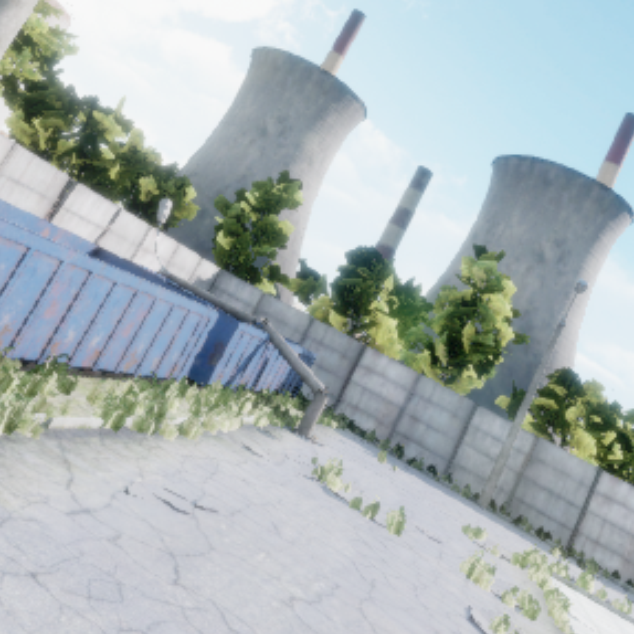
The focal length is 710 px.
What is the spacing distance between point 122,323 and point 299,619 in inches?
314

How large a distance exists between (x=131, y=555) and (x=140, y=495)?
75.8 inches

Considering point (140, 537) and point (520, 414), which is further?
point (520, 414)

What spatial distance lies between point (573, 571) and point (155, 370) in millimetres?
17710

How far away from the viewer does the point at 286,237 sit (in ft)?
129

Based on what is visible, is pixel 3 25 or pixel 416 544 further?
pixel 416 544

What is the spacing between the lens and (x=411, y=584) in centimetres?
1346

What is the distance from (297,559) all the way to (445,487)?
21.7m

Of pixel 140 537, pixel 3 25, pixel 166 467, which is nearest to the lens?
pixel 3 25

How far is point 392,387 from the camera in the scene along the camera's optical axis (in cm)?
3467

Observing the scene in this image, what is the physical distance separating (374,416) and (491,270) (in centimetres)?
944

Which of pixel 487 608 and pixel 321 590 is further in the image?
pixel 487 608

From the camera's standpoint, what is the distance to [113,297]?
14.4 m

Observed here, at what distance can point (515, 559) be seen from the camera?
21468 mm

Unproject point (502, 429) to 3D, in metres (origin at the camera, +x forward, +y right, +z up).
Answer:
(33.29, 8.40, -4.72)

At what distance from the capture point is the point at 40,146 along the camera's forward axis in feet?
77.5

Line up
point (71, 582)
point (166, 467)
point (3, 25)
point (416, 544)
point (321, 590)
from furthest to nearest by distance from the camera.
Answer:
point (416, 544), point (166, 467), point (321, 590), point (71, 582), point (3, 25)

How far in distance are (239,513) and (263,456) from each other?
533 centimetres

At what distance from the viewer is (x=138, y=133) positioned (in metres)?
24.6

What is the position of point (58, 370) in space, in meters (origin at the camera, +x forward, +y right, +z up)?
(13.69, -4.79, -0.84)

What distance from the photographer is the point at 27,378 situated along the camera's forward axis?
11717mm

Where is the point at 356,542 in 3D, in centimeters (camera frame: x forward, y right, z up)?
(1424, 76, -400)

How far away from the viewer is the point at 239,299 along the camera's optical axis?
3672 cm
